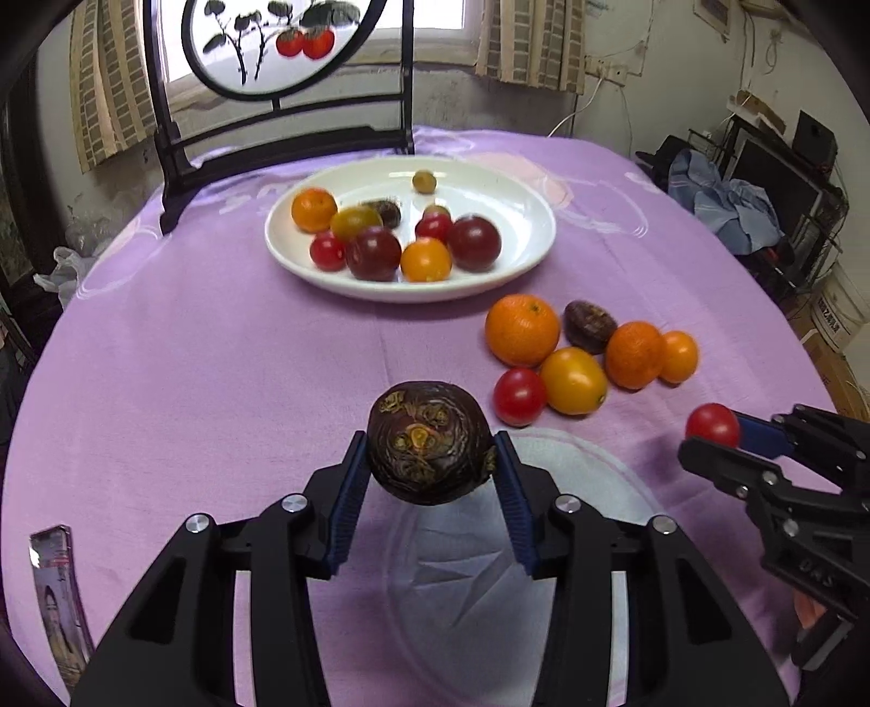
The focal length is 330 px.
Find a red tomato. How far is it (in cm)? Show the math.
Location: (521, 394)
Edges: (520, 367), (520, 426)
Apparent size = 426 - 367 = 59 px
Actual size ≈ 3.1 cm
Distance from the camera = focal length · actual size / apparent size = 330 · 3.1 / 59 = 17.3 cm
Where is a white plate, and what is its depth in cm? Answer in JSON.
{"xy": [521, 214], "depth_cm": 29.9}
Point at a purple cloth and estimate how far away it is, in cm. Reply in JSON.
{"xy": [197, 379], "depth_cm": 18.7}
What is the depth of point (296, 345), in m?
0.208
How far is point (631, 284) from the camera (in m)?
0.264
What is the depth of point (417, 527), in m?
0.145
